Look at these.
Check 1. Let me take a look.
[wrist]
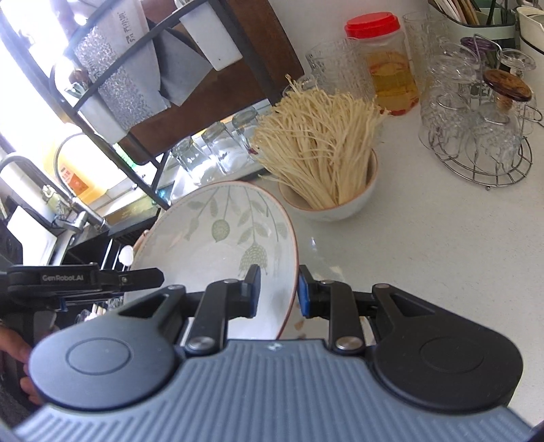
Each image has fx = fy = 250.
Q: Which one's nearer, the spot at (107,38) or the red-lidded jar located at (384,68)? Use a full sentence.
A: Checking the spot at (107,38) against the red-lidded jar located at (384,68), the one with less depth is the spot at (107,38).
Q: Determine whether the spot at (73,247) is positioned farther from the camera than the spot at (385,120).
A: yep
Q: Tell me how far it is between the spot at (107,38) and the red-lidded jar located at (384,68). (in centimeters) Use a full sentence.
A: The distance from the spot at (107,38) to the red-lidded jar located at (384,68) is 40.9 cm.
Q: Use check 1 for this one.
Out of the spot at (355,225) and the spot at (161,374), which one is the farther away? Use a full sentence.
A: Of the spot at (355,225) and the spot at (161,374), the one with the larger depth is the spot at (355,225).
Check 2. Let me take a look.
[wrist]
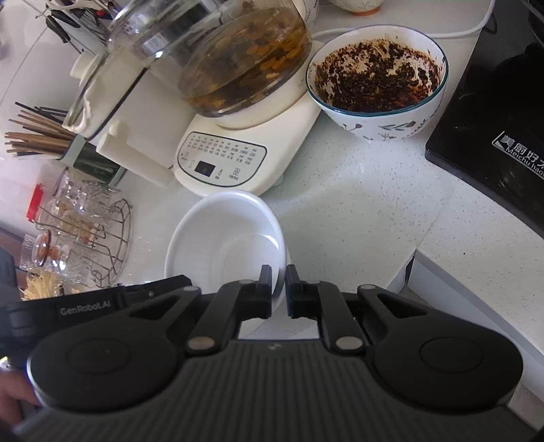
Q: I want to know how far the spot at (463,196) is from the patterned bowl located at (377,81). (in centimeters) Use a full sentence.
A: The direct distance between the spot at (463,196) and the patterned bowl located at (377,81) works out to 13.8 cm.
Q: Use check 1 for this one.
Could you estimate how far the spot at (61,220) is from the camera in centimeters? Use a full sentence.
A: The spot at (61,220) lies at roughly 54.0 cm from the camera.
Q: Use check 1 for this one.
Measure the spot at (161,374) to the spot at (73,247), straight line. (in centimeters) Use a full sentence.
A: Taking depth into account, the spot at (161,374) and the spot at (73,247) are 101.6 cm apart.
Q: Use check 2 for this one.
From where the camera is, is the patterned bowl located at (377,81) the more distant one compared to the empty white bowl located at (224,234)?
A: yep
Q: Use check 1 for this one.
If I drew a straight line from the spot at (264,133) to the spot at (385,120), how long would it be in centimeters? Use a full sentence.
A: The spot at (264,133) and the spot at (385,120) sit about 23.1 cm from each other.
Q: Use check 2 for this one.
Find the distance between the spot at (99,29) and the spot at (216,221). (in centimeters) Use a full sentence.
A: The vector from the spot at (99,29) to the spot at (216,221) has a length of 45.4 cm.
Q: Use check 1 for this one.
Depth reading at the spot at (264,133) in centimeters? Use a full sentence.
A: The spot at (264,133) has a depth from the camera of 28.6 cm.
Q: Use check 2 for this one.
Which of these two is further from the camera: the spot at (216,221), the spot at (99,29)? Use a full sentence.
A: Of the spot at (216,221) and the spot at (99,29), the more remote from the camera is the spot at (99,29).
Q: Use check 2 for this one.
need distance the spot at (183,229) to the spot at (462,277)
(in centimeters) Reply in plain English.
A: Straight-line distance, the spot at (183,229) to the spot at (462,277): 20.8 cm.
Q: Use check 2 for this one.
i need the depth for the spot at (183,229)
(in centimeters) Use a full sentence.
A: The spot at (183,229) is at a depth of 17.4 cm.
